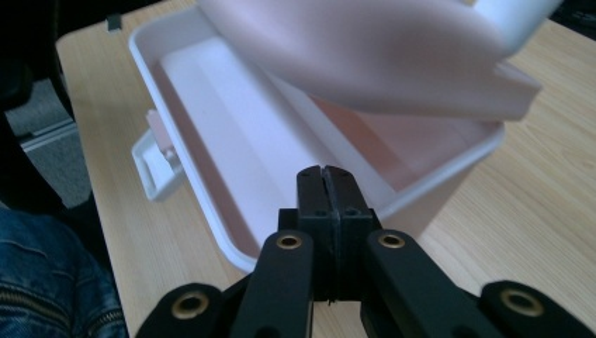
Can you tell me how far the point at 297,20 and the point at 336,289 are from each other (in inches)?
2.94

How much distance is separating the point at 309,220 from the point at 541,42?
479mm

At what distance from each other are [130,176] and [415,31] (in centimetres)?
30.2

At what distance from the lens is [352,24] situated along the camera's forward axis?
0.293ft

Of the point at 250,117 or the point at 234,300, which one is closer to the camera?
the point at 234,300

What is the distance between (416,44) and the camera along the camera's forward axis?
0.326 ft

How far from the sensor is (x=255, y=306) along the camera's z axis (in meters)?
0.051

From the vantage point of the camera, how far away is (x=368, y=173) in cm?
17.3

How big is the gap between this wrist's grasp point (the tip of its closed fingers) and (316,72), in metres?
0.041

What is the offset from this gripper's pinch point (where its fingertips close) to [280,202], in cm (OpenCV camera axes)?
(-1.8, 1.2, 5.4)

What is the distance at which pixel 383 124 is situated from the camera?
0.631 feet

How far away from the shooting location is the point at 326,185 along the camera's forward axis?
0.097 metres

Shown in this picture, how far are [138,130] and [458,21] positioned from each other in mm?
337

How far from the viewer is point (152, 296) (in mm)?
242

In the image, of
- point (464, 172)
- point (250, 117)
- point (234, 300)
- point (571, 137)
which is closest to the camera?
point (234, 300)

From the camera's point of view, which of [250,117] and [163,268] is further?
[163,268]

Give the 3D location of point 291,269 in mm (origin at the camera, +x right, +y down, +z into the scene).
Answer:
(-1, 20, 60)

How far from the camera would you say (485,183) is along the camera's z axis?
28.3 centimetres

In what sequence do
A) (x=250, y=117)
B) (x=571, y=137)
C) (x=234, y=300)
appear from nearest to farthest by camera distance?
(x=234, y=300) < (x=250, y=117) < (x=571, y=137)

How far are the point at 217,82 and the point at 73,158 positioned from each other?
121.7cm

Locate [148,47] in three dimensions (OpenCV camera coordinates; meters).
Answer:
(-0.113, -0.092, 0.229)

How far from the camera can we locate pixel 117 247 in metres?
0.267

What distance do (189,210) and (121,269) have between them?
72 mm

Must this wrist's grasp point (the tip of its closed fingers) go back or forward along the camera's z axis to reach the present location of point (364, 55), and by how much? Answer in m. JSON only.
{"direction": "back", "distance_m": 0.018}

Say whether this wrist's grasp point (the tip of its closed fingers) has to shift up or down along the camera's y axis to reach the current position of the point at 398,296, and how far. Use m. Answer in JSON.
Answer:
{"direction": "down", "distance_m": 0.016}

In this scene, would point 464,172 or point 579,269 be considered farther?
point 579,269

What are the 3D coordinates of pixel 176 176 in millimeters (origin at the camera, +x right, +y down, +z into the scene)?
(-68, 5, 171)
